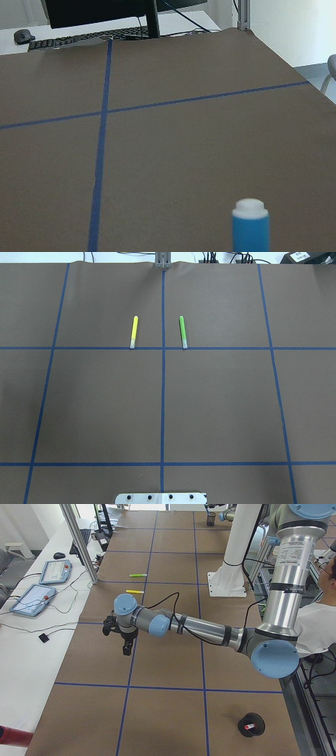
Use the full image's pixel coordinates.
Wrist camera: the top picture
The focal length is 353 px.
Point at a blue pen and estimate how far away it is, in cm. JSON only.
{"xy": [250, 232], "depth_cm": 15.0}
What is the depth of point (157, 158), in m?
0.509
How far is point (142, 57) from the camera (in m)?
0.875
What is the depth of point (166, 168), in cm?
49.0
